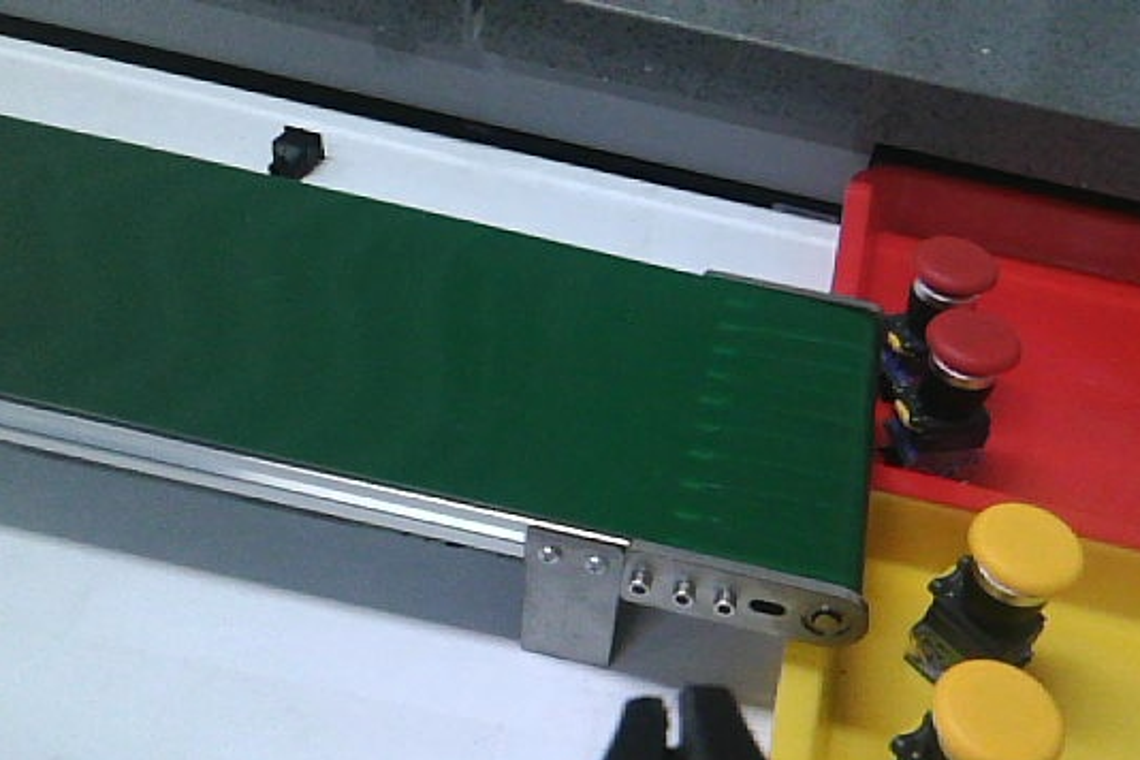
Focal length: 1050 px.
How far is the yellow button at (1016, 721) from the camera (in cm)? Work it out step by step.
True size ≈ 3.6 cm
Opposite edges: (933, 721), (1062, 721)
Size in the image = 1062 - 933 = 129 px
Distance from the camera = focal length × true size / size in the image = 1050 × 3.6 / 129 = 29.3 cm
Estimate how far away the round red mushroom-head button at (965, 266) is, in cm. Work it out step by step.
True size ≈ 3.4 cm
Opposite edges: (916, 266), (995, 266)
Size in the image = 995 - 916 = 79 px
Distance from the camera = focal length × true size / size in the image = 1050 × 3.4 / 79 = 45.2 cm
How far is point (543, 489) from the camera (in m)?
0.347
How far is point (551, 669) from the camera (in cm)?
38.3
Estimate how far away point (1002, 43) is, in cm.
57.1
